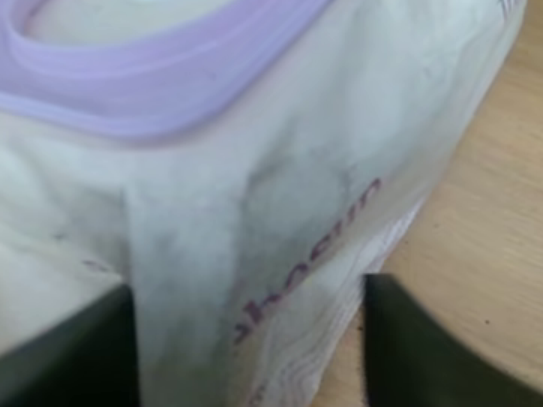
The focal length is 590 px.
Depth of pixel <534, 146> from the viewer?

Somewhere near 18.9 cm.

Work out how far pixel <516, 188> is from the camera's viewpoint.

About 18.3 cm from the camera.

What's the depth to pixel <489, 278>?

Roughly 17.1 cm from the viewpoint.

